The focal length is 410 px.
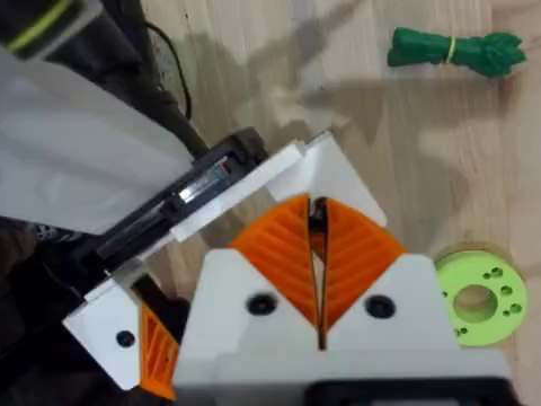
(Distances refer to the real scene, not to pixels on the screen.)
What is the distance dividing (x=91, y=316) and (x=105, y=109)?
128 millimetres

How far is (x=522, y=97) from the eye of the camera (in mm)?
317

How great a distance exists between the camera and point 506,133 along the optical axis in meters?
0.33

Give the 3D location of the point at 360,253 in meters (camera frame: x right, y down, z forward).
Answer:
(0.036, 0.020, 0.163)

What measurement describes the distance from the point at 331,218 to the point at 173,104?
10.2cm

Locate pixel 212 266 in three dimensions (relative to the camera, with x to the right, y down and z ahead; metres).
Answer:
(-0.021, 0.024, 0.156)

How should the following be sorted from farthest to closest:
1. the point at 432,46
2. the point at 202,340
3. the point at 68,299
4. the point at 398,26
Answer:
the point at 68,299
the point at 398,26
the point at 432,46
the point at 202,340

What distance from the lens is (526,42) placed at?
0.31 m

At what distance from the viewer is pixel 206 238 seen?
0.42m

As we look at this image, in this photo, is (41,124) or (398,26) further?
(398,26)

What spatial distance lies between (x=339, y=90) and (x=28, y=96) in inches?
10.55

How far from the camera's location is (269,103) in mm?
366

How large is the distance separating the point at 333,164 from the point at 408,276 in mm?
68

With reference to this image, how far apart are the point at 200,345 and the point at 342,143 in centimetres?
26.7

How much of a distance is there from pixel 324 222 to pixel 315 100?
7.90 inches

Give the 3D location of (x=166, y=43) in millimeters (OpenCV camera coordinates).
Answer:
(-91, -141, 372)

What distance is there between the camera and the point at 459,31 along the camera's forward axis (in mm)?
315

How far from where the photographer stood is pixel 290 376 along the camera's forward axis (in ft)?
0.34

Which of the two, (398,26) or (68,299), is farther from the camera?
(68,299)

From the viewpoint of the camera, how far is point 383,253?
16.1 centimetres

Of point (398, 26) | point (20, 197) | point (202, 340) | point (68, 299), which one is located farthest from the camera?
point (68, 299)

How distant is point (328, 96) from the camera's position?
1.156ft
